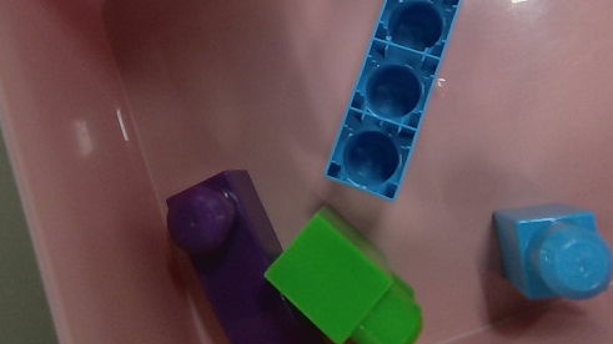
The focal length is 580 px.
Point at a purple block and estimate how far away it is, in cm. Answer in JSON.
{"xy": [219, 223], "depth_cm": 23.3}
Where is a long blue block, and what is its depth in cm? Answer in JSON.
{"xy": [391, 67], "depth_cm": 25.3}
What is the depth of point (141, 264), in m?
0.252
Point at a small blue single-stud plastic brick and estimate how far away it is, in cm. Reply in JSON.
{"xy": [557, 257], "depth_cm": 21.1}
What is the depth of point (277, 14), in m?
0.299
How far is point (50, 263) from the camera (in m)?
0.194
